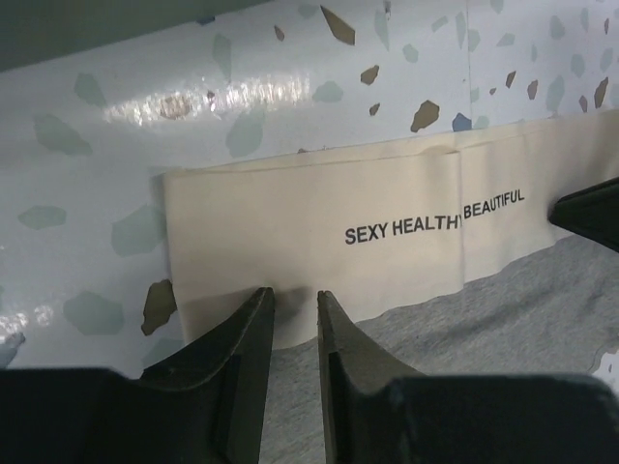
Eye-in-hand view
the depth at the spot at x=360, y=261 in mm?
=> The range from the camera to the spot at x=360, y=261 is 169 mm.
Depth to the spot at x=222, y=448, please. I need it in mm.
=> The estimated depth of the spot at x=222, y=448 from the camera is 69 mm.
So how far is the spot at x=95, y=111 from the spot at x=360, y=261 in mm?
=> Between the spot at x=95, y=111 and the spot at x=360, y=261, the distance is 114 mm.
